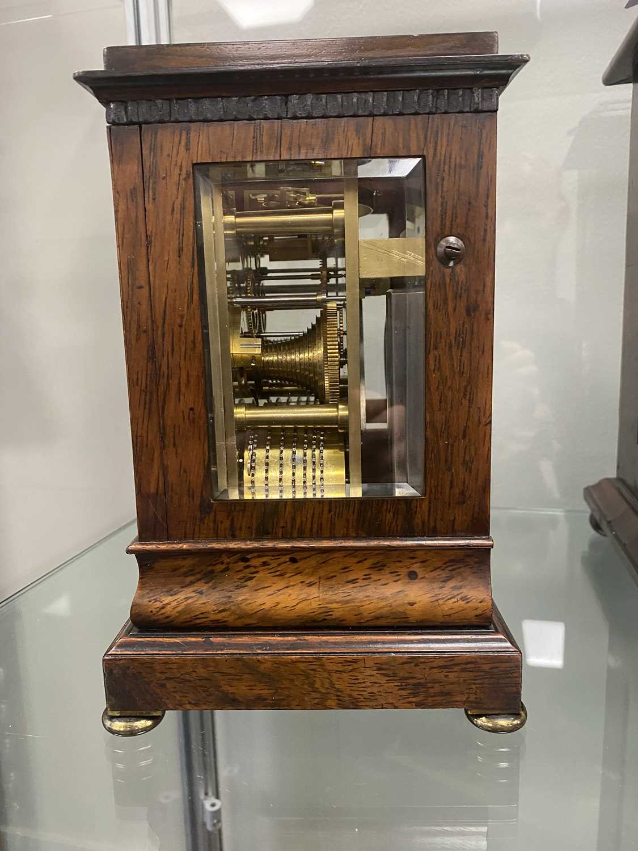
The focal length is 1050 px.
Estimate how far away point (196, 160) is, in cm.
33.1
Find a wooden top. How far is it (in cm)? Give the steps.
Position in the image: (302, 66)
Edge pixels: (74, 76), (527, 59)
Size in the image = √((527 − 74)² + (76 − 59)²) = 453 px
Actual size ≈ 13.8 cm
Distance from the camera = focal length × actual size / size in the image = 1050 × 13.8 / 453 = 32.0 cm
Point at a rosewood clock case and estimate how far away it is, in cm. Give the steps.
Position in the image: (311, 374)
Edge pixels: (300, 42), (316, 706)
Size in the image = √((316 − 300)² + (706 − 42)²) = 664 px
Actual size ≈ 21.6 cm
Distance from the camera = focal length × actual size / size in the image = 1050 × 21.6 / 664 = 34.2 cm
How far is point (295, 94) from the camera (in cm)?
32.6
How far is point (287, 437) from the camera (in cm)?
36.6
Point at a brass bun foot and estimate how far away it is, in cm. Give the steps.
Position in the image: (130, 723)
Edge pixels: (102, 723), (161, 720)
Size in the image = √((161 − 102)² + (723 − 720)²) = 59 px
Actual size ≈ 1.9 cm
Distance from the camera = focal length × actual size / size in the image = 1050 × 1.9 / 59 = 33.8 cm
